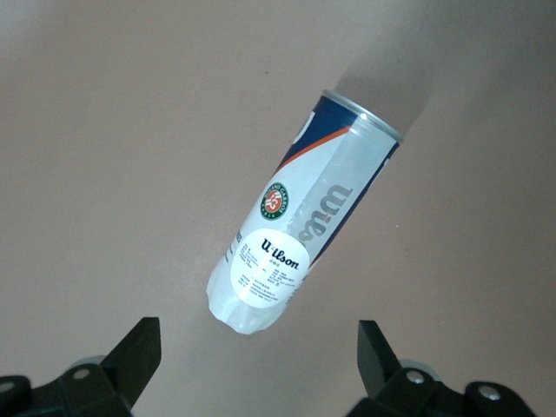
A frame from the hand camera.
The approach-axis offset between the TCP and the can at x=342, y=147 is 9 cm.
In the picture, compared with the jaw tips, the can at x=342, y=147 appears higher.
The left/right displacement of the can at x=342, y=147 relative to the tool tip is 5 cm right.
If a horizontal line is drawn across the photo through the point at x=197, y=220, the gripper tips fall below it.
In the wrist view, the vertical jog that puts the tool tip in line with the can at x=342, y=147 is 10 cm up.
